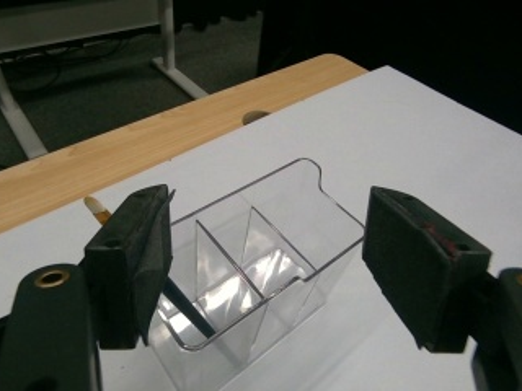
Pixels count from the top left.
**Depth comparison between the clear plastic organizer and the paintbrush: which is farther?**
the clear plastic organizer

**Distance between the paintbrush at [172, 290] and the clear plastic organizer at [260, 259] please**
74 mm

